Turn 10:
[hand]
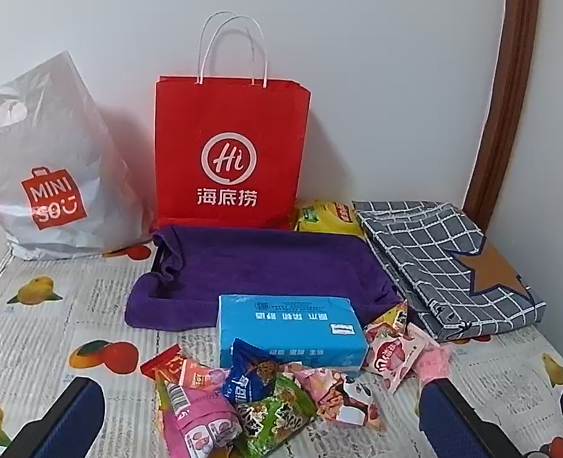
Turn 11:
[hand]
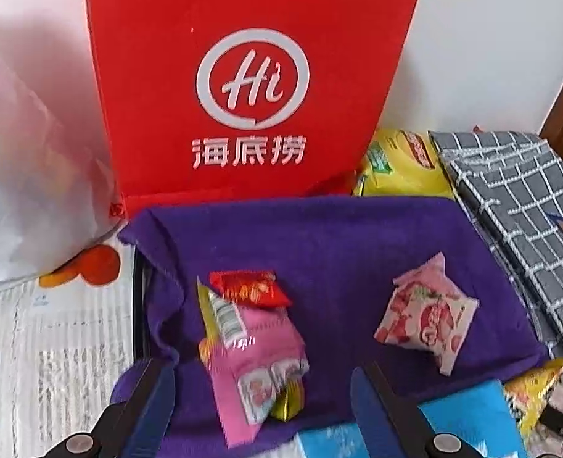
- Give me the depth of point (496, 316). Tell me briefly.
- About 30.7 centimeters from the camera.
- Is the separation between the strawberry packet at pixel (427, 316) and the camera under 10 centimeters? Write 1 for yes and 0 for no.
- 0
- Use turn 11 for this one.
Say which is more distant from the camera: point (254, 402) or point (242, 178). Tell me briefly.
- Point (242, 178) sits farther back.
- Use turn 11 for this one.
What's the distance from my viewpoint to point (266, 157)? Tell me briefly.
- Roughly 32.0 centimeters.
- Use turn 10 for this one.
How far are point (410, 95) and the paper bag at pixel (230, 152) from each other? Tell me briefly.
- I get 38.6 centimeters.
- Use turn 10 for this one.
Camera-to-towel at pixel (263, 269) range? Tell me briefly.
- It's roughly 58.0 centimeters from the lens.
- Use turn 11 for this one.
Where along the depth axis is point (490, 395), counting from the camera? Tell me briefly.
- I'd say 21.1 centimeters.
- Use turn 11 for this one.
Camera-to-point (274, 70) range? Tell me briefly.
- Its depth is about 26.2 centimeters.
